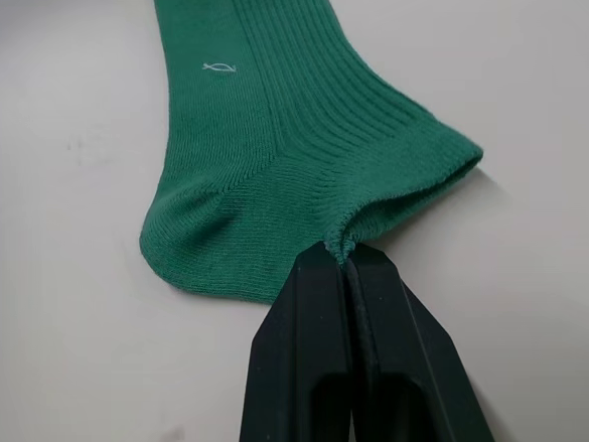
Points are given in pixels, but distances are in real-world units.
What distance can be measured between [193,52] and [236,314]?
114 millimetres

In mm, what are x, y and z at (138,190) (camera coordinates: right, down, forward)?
(-50, -10, 126)

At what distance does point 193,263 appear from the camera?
0.111 m

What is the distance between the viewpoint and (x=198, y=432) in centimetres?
8.5

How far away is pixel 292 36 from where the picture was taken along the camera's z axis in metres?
0.150

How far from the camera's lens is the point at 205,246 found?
0.113 meters

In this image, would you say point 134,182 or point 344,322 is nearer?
point 344,322

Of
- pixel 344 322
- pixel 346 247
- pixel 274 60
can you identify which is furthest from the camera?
pixel 274 60

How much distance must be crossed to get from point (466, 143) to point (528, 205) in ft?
0.073

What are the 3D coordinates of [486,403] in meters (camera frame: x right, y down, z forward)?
(0.038, 0.036, 0.077)

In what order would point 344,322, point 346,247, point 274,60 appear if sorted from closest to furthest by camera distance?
point 344,322, point 346,247, point 274,60

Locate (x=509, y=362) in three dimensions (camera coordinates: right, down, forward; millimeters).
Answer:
(45, 29, 80)

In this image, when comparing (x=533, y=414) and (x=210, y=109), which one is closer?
(x=533, y=414)

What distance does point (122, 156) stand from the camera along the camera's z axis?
0.455 ft

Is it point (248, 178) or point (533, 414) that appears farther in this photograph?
point (248, 178)

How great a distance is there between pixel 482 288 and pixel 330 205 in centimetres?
4.2

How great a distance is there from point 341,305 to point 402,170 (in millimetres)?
50

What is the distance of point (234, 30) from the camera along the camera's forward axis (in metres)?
0.160

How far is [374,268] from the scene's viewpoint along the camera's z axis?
0.265 feet

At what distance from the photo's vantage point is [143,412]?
0.090 meters

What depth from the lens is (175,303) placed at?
0.102 m

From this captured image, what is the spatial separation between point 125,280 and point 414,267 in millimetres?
76

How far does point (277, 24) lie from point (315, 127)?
5.9cm
